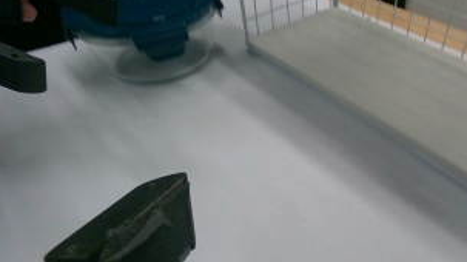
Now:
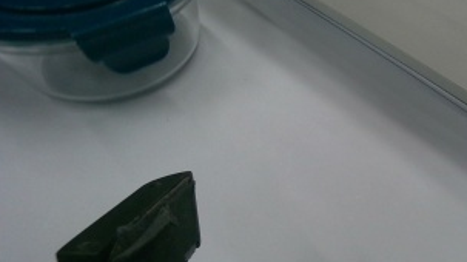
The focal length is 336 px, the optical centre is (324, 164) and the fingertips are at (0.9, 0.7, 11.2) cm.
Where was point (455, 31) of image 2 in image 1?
[447, 112]
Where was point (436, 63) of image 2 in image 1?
[431, 142]
